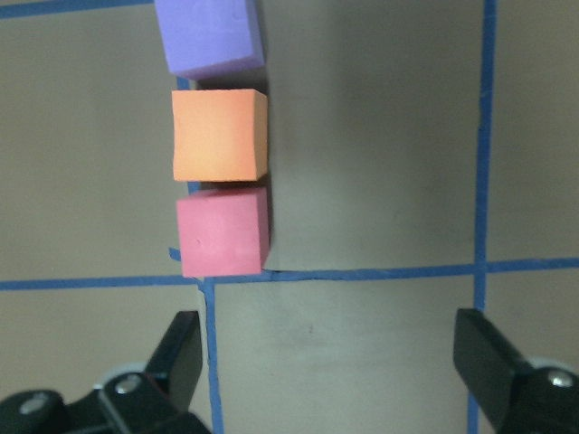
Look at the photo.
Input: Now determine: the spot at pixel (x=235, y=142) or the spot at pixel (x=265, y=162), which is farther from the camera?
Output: The spot at pixel (x=265, y=162).
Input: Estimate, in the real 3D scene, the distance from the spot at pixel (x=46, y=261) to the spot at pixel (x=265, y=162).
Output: About 22.2 centimetres.
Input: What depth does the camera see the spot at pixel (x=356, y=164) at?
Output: About 34.6 centimetres.
